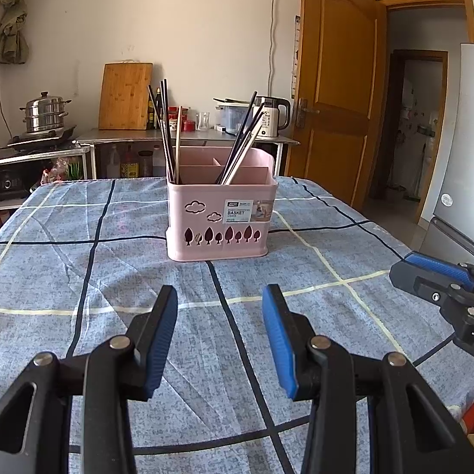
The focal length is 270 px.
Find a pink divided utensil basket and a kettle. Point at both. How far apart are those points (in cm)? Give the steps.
Pink divided utensil basket: at (216, 221), depth ≈ 34.8 cm
Kettle: at (270, 126), depth ≈ 133.0 cm
Gap in the image plane ≈ 58.8 cm
Depth gap = 133.0 - 34.8 = 98.2 cm
Total distance = √(gap in the image plane² + depth gap²) = √(58.8² + 98.2²) = 114.5 cm
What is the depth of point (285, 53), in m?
1.57
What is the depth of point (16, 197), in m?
1.15
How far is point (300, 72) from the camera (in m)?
1.32
